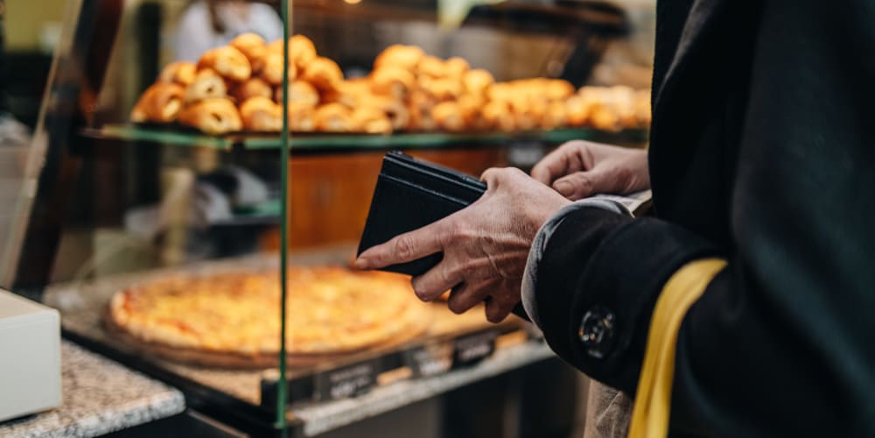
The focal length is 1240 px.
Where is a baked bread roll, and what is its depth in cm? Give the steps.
Location: (212, 116)
Edges: (179, 114), (241, 121)
Span in pixels = √((241 - 179)² + (121 - 114)²) = 62 px
True span ≈ 7.8 cm
Distance = focal length × true span / span in pixels = 1240 × 7.8 / 62 = 156.0 cm
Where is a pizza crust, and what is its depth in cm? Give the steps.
Location: (253, 314)
Edges: (106, 320), (429, 312)
Span in pixels = √((429 - 106)² + (320 - 312)²) = 323 px
True span ≈ 47.4 cm
Distance = focal length × true span / span in pixels = 1240 × 47.4 / 323 = 182.0 cm
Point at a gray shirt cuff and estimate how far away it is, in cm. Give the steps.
Location: (542, 245)
Edges: (522, 306), (593, 197)
Span in pixels = √((593 - 522)² + (306 - 197)²) = 130 px
True span ≈ 11.4 cm
Distance = focal length × true span / span in pixels = 1240 × 11.4 / 130 = 108.7 cm
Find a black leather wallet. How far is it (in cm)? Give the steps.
Location: (415, 202)
Edges: (359, 253), (451, 169)
Span in pixels = √((451 - 359)² + (253 - 169)²) = 125 px
True span ≈ 12.1 cm
Distance = focal length × true span / span in pixels = 1240 × 12.1 / 125 = 120.0 cm
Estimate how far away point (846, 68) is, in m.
0.95
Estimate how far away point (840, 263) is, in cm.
93.6
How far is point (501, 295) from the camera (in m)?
1.20
